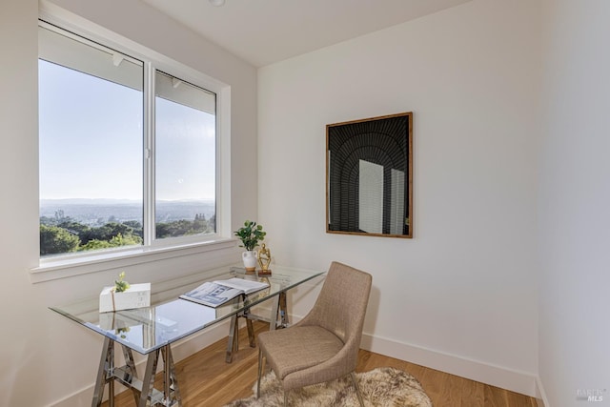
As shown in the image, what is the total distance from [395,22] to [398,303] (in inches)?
87.9

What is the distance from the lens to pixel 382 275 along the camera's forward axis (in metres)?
2.47

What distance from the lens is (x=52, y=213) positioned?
181cm

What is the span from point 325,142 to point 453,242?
1.35m

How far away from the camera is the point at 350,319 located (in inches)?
67.5

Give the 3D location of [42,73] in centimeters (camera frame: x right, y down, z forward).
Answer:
(-156, -77, 176)

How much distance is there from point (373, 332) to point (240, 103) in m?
2.45

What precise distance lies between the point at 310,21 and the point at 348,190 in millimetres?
1379

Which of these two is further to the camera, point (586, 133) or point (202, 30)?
point (202, 30)

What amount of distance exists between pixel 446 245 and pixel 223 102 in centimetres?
236

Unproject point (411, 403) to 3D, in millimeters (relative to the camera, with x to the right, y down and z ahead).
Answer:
(657, 1237, 1833)

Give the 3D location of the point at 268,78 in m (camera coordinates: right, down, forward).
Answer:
(-0.38, -1.30, 3.08)

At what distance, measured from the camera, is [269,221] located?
310 cm

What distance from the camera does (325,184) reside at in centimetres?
272

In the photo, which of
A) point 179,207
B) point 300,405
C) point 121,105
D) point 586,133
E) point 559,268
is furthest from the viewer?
point 179,207

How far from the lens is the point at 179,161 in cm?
256

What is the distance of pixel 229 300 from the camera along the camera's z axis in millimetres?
1695

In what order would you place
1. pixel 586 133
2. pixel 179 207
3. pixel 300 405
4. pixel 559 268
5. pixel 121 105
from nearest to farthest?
pixel 586 133 → pixel 559 268 → pixel 300 405 → pixel 121 105 → pixel 179 207

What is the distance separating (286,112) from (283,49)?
0.57 meters

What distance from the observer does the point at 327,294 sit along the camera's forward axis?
1998mm

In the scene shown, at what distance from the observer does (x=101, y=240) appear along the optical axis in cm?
204

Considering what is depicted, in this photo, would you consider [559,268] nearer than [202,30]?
Yes

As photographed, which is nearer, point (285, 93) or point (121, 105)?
point (121, 105)
